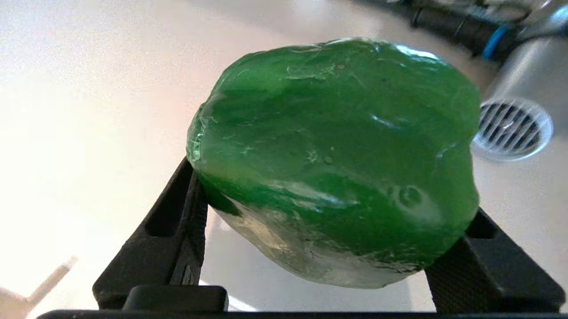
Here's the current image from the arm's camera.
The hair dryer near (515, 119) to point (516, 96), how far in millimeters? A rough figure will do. 16 mm
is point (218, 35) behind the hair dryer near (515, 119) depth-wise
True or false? true
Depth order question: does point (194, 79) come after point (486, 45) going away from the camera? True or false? false
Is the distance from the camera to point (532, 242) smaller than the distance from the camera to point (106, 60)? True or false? true
